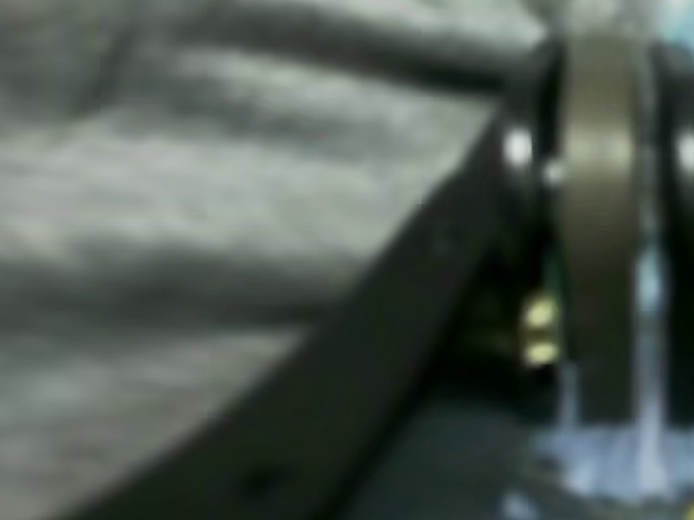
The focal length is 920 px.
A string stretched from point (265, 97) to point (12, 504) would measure 2 in.
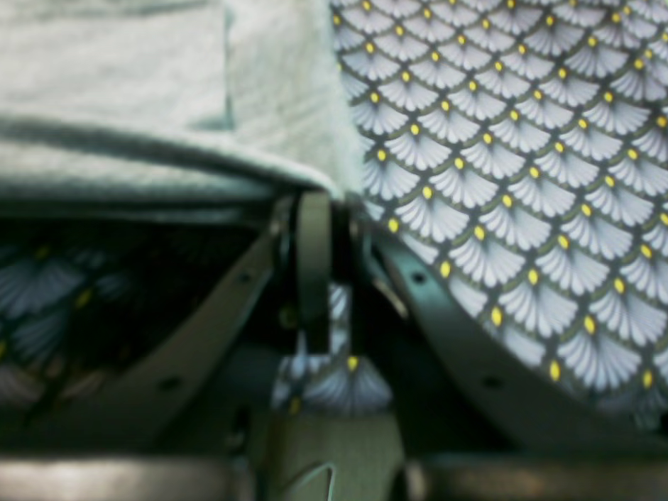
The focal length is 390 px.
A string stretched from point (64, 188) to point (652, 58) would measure 13 in.
